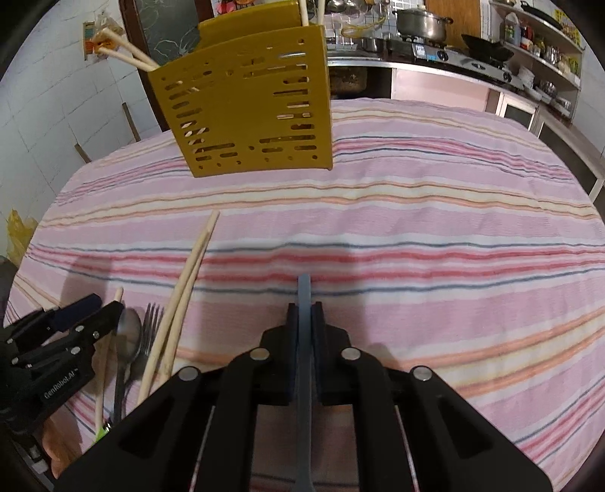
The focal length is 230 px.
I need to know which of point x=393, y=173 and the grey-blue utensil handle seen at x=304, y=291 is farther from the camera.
Probably point x=393, y=173.
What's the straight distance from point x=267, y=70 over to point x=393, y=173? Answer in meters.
About 0.133 meters.
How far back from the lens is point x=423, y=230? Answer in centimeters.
Depth: 14.4 centimeters.
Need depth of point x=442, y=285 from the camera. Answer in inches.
The camera is 4.7 inches from point x=442, y=285.
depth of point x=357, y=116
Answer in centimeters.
It's roughly 25.1 centimeters from the lens.
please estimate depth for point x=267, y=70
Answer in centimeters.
The camera is 13.5 centimeters from point x=267, y=70.
